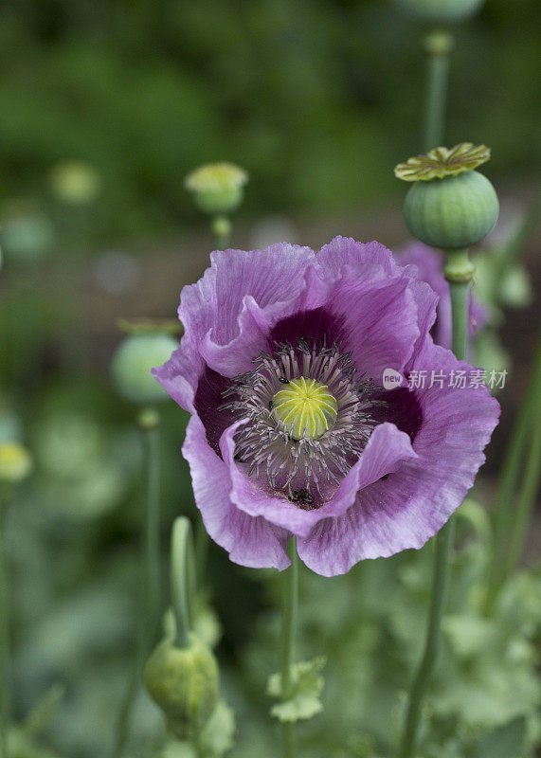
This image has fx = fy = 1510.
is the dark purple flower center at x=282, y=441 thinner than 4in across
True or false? true
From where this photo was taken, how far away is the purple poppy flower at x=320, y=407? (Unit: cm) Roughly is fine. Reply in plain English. From the lens, the purple poppy flower at x=320, y=407 is about 44cm away.
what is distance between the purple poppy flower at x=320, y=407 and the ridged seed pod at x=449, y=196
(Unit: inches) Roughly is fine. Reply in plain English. From the purple poppy flower at x=320, y=407 to the ridged seed pod at x=449, y=196 it is 3in.
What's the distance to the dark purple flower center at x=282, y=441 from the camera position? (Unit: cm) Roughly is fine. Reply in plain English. Looking through the camera, the dark purple flower center at x=282, y=441 is about 46cm away.
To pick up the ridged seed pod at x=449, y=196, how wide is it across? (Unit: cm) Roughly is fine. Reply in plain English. The width across the ridged seed pod at x=449, y=196 works out to 3cm.
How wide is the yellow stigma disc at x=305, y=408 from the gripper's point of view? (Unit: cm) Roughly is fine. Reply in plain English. The physical width of the yellow stigma disc at x=305, y=408 comes out to 2cm.
